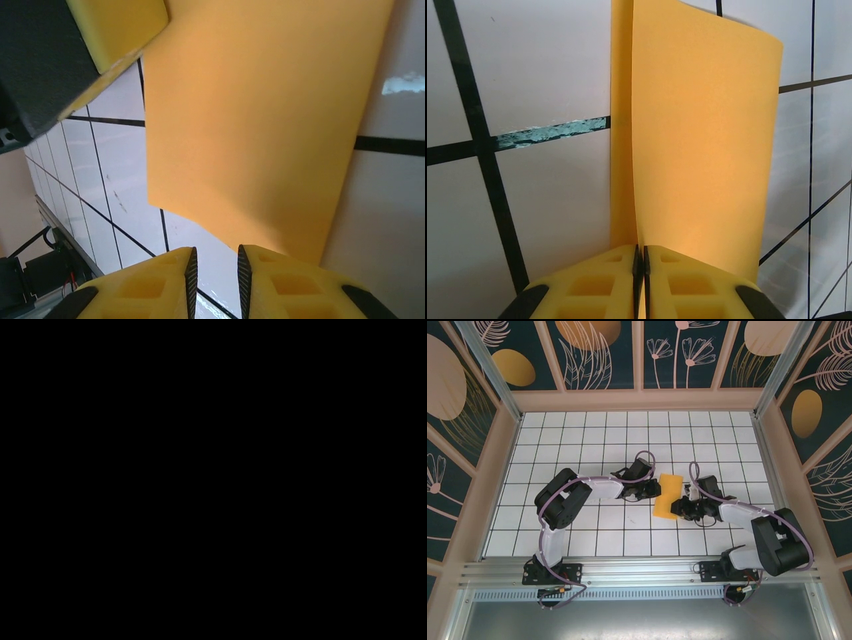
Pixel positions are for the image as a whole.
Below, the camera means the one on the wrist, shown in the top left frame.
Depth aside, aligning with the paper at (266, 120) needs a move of 1.7 centimeters to the right and 4.5 centimeters up.
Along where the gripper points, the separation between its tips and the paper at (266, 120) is 2.1 centimeters.
